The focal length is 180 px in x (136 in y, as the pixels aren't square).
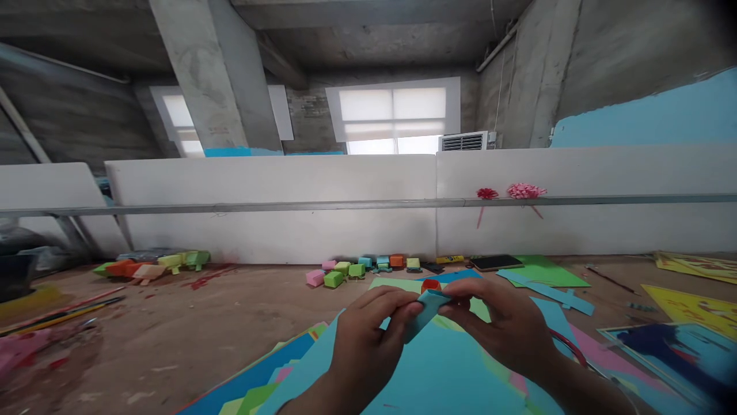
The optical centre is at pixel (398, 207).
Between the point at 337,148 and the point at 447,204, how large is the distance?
11.658 feet

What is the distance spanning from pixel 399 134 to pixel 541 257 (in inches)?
142.97

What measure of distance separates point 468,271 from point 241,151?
2.370m

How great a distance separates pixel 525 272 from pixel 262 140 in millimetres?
2566

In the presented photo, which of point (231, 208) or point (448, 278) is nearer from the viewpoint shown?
point (448, 278)

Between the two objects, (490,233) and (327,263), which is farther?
(490,233)

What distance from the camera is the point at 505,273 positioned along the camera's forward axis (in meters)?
0.570

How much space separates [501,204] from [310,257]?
0.711 meters

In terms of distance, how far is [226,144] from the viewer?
1.883 meters

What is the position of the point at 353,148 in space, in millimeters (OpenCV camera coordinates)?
(-824, -1422, 3332)

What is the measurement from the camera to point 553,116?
65.78 inches

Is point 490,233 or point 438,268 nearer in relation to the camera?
point 438,268

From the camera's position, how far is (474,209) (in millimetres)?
651

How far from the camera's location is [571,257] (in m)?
0.684

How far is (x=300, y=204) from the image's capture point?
629mm

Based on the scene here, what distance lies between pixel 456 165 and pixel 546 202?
33.5 cm

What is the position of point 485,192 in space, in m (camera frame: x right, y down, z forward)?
(0.289, -0.065, 0.610)

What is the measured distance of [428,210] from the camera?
613 mm

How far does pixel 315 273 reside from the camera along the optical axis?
0.546 metres

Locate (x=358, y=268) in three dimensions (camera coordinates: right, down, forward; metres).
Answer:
(-0.127, 0.252, 0.572)

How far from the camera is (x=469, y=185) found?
2.051ft
